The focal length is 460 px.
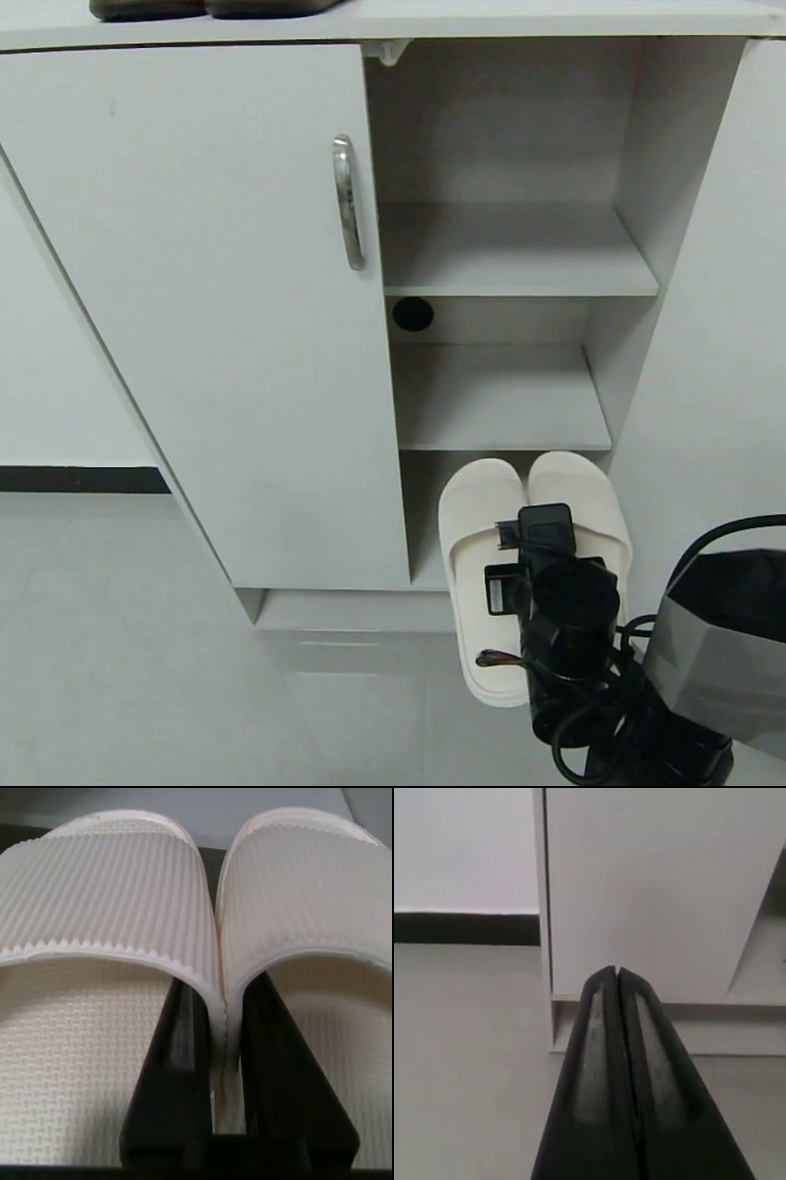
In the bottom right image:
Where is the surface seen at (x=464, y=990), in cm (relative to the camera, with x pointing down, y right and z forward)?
(1.2, -21.1, 76.0)

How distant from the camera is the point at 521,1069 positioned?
0.68 metres

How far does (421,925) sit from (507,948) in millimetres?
154

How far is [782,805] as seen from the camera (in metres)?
0.42

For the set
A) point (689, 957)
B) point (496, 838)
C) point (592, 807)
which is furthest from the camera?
point (496, 838)

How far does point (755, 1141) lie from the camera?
0.62 metres

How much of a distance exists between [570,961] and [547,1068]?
0.21 meters

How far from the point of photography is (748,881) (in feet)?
1.55

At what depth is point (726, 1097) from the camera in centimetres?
66.5

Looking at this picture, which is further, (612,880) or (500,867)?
(500,867)

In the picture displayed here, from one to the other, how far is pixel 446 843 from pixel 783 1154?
0.67m

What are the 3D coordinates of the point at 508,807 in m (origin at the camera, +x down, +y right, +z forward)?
(-0.256, -0.119, 0.665)

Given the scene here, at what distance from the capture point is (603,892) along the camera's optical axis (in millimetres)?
476

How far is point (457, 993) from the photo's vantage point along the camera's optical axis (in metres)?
0.76

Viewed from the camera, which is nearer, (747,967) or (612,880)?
(612,880)

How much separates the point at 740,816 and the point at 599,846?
0.427ft

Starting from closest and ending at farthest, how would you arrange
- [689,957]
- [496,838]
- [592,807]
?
[592,807]
[689,957]
[496,838]

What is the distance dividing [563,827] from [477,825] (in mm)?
313

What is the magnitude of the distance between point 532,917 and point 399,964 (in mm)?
248

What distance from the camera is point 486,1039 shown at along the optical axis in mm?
705

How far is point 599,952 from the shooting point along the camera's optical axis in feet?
1.76

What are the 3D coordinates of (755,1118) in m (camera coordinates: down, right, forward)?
(0.193, 0.236, 0.649)
